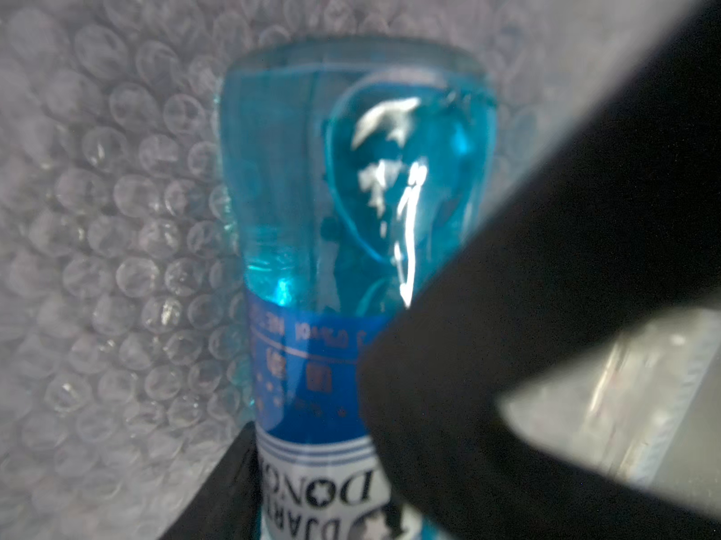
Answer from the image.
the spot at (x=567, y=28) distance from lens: 11 cm
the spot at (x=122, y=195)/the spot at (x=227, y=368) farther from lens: The spot at (x=227, y=368)
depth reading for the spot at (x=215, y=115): 7 cm
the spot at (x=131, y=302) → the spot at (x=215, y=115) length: 5 cm
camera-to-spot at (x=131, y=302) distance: 8 cm
